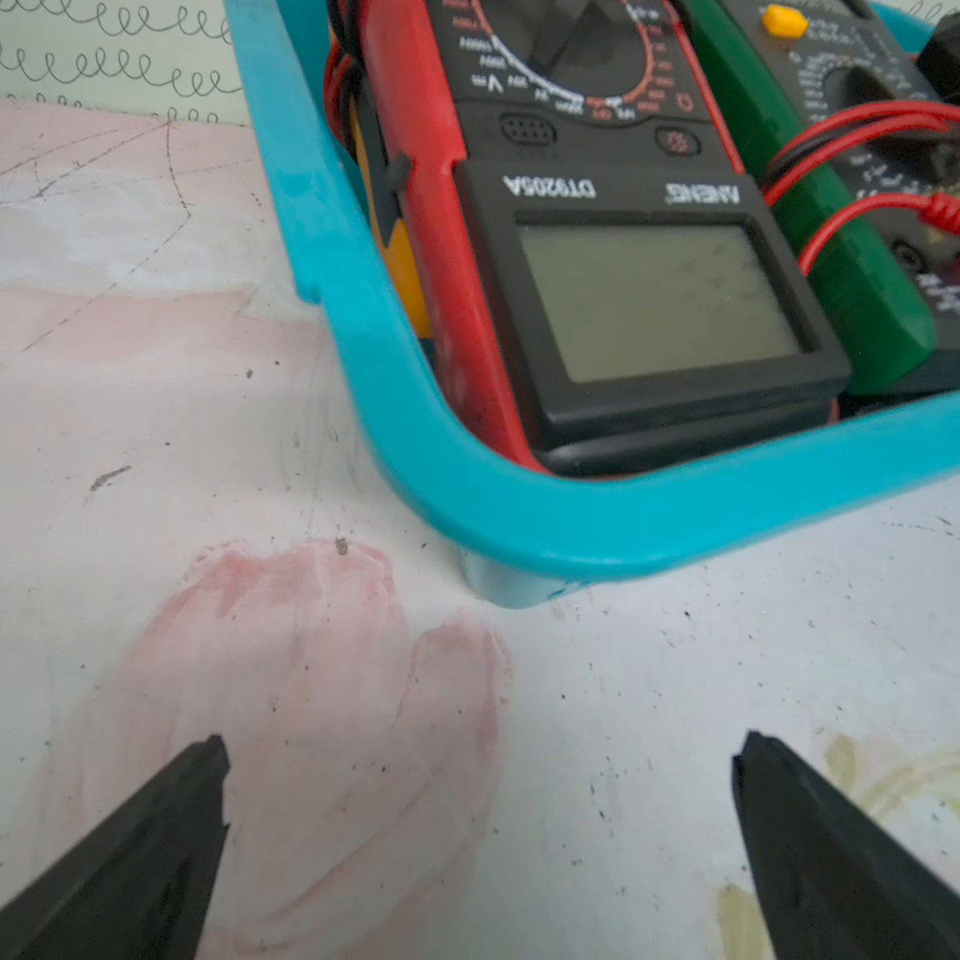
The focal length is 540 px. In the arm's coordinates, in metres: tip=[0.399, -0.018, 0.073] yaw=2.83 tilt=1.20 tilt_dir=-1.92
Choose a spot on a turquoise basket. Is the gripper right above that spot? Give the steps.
Turquoise basket: at (558, 515)
Where the gripper would land: (461, 835)
Error right in the picture ~ 0.004 m
Error up in the picture ~ 0.016 m
Picture right, in the arm's axes = (cos(yaw), sin(yaw)) = (cos(2.83), sin(2.83)) = (-0.952, 0.307)
Picture up, in the arm's axes = (-sin(yaw), cos(yaw)) = (-0.307, -0.952)
Move = error right * picture right + error up * picture up = 0.004 * (-0.952, 0.307) + 0.016 * (-0.307, -0.952) = (-0.009, -0.014) m
New position = tip + move = (0.399, -0.018) + (-0.009, -0.014) = (0.390, -0.032) m
Distance to move = sqrt((-0.009)**2 + (-0.014)**2) = 0.017 m
Lined up (within 0.02 m)? 0.017 < 0.02, so yes
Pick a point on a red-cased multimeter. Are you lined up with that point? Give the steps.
Red-cased multimeter: at (640, 290)
Where the gripper would land: (461, 835)
Error right in the picture ~ 0.026 m
Error up in the picture ~ 0.070 m
Picture right, in the arm's axes = (cos(yaw), sin(yaw)) = (cos(2.83), sin(2.83)) = (-0.952, 0.307)
Picture up, in the arm's axes = (-sin(yaw), cos(yaw)) = (-0.307, -0.952)
Move = error right * picture right + error up * picture up = 0.026 * (-0.952, 0.307) + 0.070 * (-0.307, -0.952) = (-0.046, -0.059) m
New position = tip + move = (0.399, -0.018) + (-0.046, -0.059) = (0.353, -0.077) m
Distance to move = sqrt((-0.046)**2 + (-0.059)**2) = 0.075 m
Lined up (within 0.02 m)? 0.075 >= 0.02, so no
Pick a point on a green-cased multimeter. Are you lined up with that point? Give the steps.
Green-cased multimeter: at (882, 329)
Where the gripper would land: (461, 835)
Error right in the picture ~ 0.086 m
Error up in the picture ~ 0.077 m
Picture right, in the arm's axes = (cos(yaw), sin(yaw)) = (cos(2.83), sin(2.83)) = (-0.952, 0.307)
Picture up, in the arm's axes = (-sin(yaw), cos(yaw)) = (-0.307, -0.952)
Move = error right * picture right + error up * picture up = 0.086 * (-0.952, 0.307) + 0.077 * (-0.307, -0.952) = (-0.106, -0.047) m
New position = tip + move = (0.399, -0.018) + (-0.106, -0.047) = (0.293, -0.065) m
Distance to move = sqrt((-0.106)**2 + (-0.047)**2) = 0.116 m
Lined up (within 0.02 m)? 0.116 >= 0.02, so no
